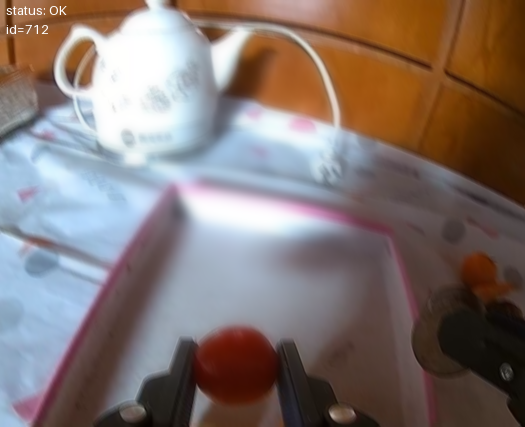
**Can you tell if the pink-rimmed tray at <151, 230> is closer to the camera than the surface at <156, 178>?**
Yes.

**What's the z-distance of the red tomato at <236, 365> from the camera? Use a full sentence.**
Seen from the camera, the red tomato at <236, 365> lies at a depth of 0.096 m.

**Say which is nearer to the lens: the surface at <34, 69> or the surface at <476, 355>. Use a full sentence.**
Comparing the surface at <34, 69> and the surface at <476, 355>, the smaller distance from the camera belongs to the surface at <476, 355>.

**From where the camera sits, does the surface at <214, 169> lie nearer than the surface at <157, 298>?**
No.

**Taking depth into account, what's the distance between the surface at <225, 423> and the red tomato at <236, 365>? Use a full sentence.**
The surface at <225, 423> and the red tomato at <236, 365> sit about 0.070 m from each other.

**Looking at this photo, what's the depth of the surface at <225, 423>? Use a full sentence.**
The surface at <225, 423> is at a depth of 0.139 m.

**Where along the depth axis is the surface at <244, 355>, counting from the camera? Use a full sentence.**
The distance between the lens and the surface at <244, 355> is 0.099 m.

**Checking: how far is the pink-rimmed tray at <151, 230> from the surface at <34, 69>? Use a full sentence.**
Going straight from the pink-rimmed tray at <151, 230> to the surface at <34, 69> covers 0.541 m.

